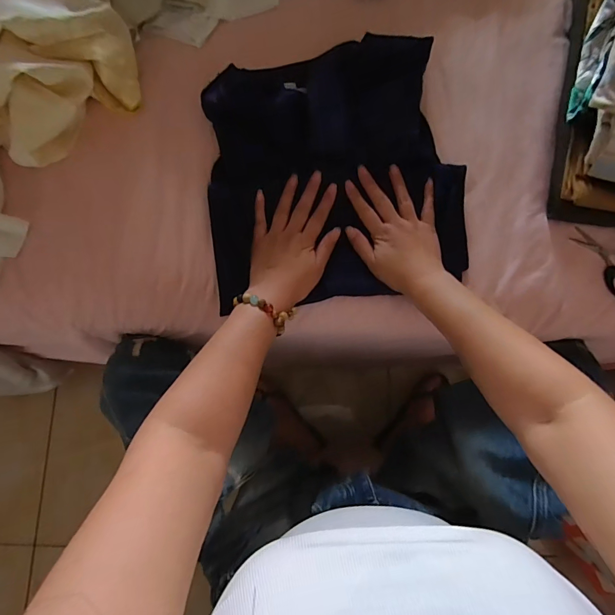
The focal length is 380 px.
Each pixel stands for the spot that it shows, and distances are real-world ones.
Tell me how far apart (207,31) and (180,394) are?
433 millimetres

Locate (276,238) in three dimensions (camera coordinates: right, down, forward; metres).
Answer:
(-0.036, -0.082, 0.452)

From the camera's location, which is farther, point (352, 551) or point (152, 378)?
point (152, 378)

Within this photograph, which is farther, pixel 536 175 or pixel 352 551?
pixel 536 175

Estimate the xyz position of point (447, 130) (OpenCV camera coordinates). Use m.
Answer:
(0.174, -0.220, 0.470)

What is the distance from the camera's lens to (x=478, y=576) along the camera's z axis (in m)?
0.212

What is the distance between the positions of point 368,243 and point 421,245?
0.061 m

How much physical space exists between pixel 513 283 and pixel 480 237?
68mm

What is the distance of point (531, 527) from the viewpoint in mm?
423

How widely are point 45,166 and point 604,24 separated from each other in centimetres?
64.1

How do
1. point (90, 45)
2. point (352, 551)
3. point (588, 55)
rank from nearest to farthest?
1. point (352, 551)
2. point (90, 45)
3. point (588, 55)

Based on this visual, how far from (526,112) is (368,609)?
0.536 metres

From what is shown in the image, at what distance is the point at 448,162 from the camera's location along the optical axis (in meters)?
0.470

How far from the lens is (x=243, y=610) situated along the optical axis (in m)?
0.207

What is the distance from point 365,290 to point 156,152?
0.300 meters

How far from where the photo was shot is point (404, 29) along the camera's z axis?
0.470 m

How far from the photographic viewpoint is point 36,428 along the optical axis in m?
0.739

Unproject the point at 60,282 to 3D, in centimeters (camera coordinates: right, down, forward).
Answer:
(-28.8, -3.0, 44.1)

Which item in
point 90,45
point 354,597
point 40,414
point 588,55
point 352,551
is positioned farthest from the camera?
point 40,414

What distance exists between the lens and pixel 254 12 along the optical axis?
0.468 meters

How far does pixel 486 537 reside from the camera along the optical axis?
0.247 m

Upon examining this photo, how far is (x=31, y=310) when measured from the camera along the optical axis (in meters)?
0.442

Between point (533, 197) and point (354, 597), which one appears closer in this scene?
point (354, 597)
